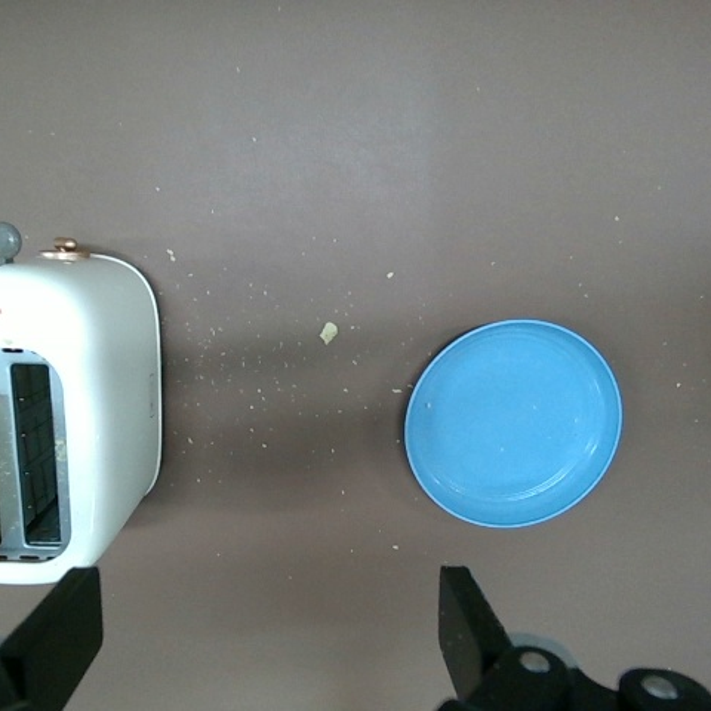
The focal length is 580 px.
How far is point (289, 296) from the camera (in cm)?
51.7
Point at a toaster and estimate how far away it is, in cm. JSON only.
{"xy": [113, 372], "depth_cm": 40.0}
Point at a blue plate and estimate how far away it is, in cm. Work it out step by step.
Position in the image: (514, 422)
Edge pixels: (435, 501), (591, 345)
Size in the image = √((591 − 435)² + (501 − 345)²) = 221 px
True size ≈ 19.9 cm
Distance = focal length × true size ÷ size in the image = 580 × 19.9 ÷ 221 = 52.2 cm
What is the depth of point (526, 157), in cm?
49.3
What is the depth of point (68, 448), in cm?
37.5
